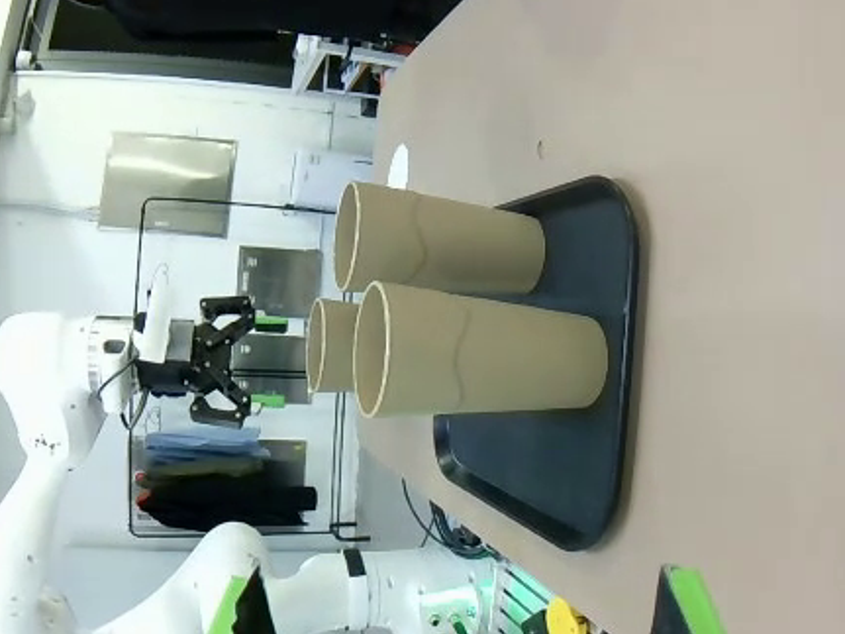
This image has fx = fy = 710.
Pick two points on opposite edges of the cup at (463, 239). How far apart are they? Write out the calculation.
Actual size ~ 16.6 cm
Edges: (336, 236), (544, 242)
Size in pixels = sqrt((544 - 336)**2 + (242 - 236)**2) = 208 px
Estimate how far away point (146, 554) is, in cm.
399.2
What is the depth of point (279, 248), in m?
4.172
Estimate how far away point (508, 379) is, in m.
0.449
